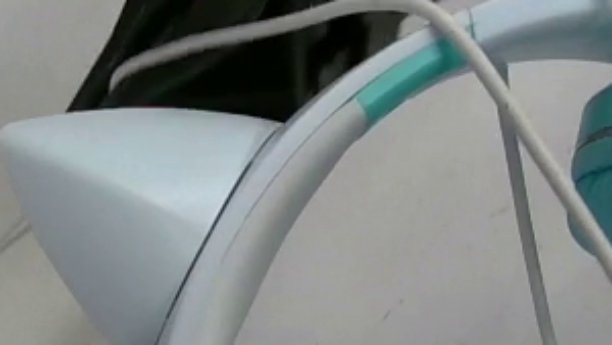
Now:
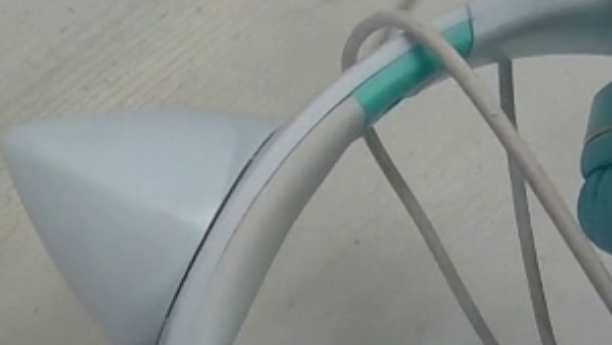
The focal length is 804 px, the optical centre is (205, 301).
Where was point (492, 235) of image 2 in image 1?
out of view
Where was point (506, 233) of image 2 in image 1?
out of view
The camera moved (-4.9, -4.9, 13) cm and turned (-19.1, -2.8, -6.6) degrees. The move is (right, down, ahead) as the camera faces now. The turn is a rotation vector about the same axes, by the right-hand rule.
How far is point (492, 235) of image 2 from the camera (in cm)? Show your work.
Same point in image 1: out of view, so can't triangulate
Depth by eye ~ 34.9 cm
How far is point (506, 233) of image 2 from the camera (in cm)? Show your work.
Same point in image 1: out of view, so can't triangulate
Depth by eye ~ 35.0 cm
